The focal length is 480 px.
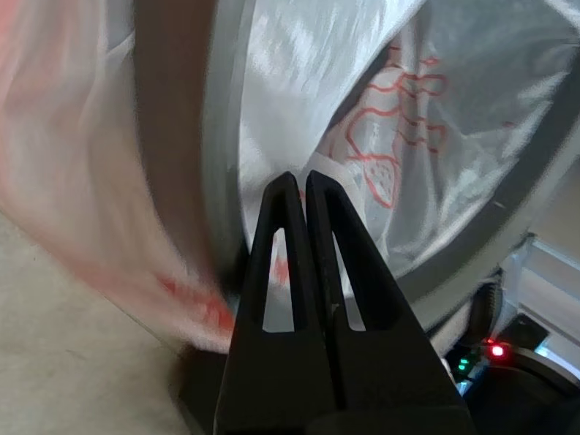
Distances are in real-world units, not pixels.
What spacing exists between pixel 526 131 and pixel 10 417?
1.739ft

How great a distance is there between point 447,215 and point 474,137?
4.6 centimetres

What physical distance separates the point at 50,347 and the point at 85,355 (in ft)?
0.16

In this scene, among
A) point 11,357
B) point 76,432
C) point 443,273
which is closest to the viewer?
point 443,273

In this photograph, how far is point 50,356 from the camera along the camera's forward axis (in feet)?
1.53

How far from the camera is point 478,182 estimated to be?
0.801ft

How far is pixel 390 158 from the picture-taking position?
23.8 centimetres

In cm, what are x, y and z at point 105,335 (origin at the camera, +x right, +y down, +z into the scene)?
(-20.1, 12.8, 50.6)

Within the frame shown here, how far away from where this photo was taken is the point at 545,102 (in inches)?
9.59

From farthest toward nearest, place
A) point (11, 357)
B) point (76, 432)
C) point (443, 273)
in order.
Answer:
1. point (76, 432)
2. point (11, 357)
3. point (443, 273)

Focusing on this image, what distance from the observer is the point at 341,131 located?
0.23 meters

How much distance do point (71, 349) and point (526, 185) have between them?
448 mm

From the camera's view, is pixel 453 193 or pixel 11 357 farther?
pixel 11 357

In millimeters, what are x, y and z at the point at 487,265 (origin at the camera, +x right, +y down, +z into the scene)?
(97, 24, 241)

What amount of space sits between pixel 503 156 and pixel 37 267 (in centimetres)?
37.1

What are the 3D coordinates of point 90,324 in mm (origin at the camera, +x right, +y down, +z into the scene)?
(-208, 111, 482)

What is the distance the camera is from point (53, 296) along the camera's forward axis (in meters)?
0.43

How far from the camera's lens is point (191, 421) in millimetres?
599

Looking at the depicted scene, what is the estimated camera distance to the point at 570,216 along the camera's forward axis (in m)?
1.45

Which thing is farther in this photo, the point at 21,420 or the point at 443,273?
the point at 21,420

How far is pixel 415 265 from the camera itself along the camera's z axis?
223 millimetres

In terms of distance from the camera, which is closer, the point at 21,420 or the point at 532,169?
the point at 532,169

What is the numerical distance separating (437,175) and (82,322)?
1.272 ft
